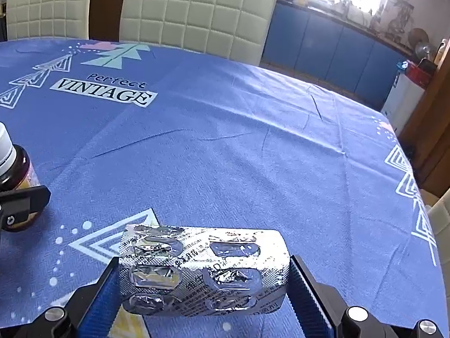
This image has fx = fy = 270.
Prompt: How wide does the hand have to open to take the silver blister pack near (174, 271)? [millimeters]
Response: about 40 mm

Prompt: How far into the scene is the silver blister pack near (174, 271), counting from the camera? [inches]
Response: about 4.1 in

